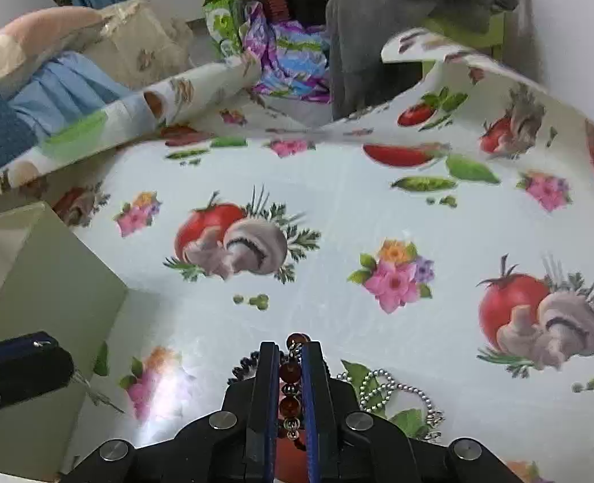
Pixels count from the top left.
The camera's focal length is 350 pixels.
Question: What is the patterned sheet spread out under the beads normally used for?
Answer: It is used to cover a table and protect it from spills and scratches.

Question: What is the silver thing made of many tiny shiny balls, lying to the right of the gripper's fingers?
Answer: A ball chain

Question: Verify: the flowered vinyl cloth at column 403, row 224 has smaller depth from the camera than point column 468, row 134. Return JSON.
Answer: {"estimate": true}

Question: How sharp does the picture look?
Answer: A bit soft and grainy

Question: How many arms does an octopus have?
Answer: Eight

